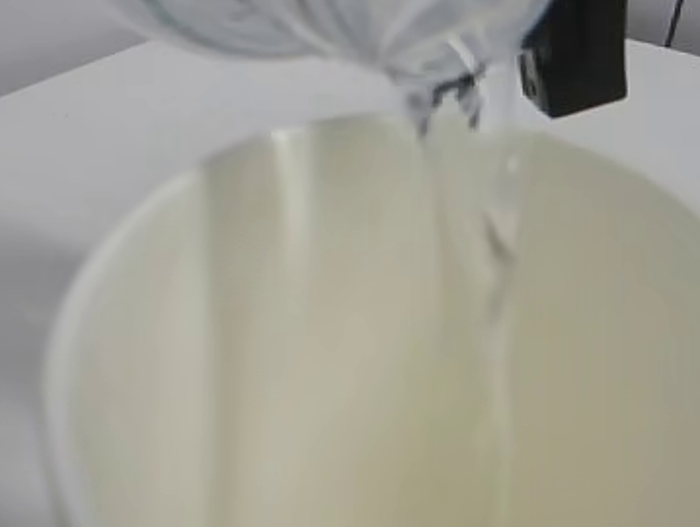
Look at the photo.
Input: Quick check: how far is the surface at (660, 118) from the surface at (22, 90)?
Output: 34.2 centimetres
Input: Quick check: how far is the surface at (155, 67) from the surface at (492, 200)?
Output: 44.0 centimetres
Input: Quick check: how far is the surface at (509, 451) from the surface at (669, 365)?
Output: 3.8 centimetres
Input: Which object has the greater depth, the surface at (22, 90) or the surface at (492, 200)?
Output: the surface at (22, 90)
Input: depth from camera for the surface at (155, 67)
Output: 53.1 centimetres
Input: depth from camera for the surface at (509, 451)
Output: 13.8 centimetres
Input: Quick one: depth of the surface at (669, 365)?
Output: 10.6 centimetres
